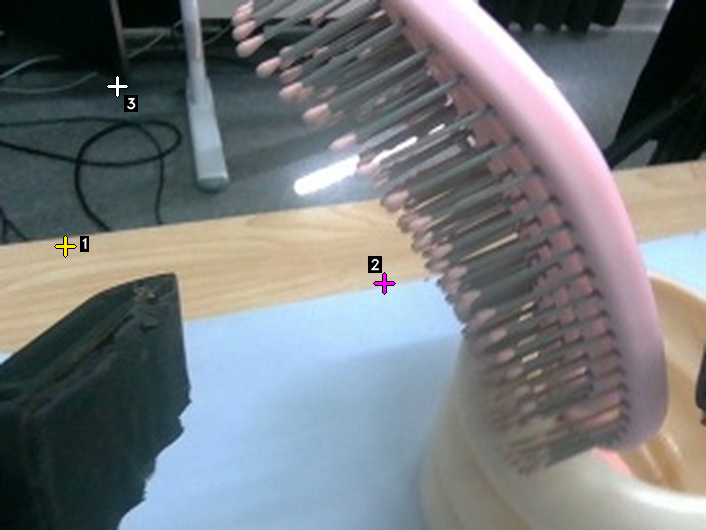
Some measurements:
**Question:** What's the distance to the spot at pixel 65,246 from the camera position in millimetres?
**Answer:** It's roughly 335 millimeters from the lens.

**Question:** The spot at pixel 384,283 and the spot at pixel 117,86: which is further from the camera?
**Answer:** My answer is the spot at pixel 117,86.

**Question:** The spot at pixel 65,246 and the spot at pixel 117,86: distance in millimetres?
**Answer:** Straight line: 1488 millimeters.

